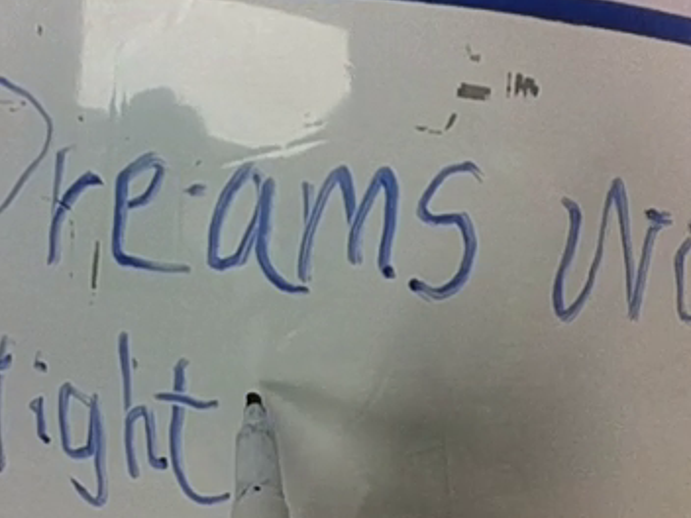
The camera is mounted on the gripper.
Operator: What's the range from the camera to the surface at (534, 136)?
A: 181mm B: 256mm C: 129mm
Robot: C: 129mm
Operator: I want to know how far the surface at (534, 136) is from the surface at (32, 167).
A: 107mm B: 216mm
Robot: A: 107mm
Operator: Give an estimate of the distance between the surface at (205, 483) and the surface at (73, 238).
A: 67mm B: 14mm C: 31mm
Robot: A: 67mm
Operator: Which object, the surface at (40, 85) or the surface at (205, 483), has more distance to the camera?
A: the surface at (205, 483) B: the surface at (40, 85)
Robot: A: the surface at (205, 483)
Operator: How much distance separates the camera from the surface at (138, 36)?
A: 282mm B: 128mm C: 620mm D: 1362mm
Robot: B: 128mm
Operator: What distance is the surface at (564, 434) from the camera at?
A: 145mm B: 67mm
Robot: A: 145mm
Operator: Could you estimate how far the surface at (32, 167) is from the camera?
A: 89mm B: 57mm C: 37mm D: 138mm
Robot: D: 138mm
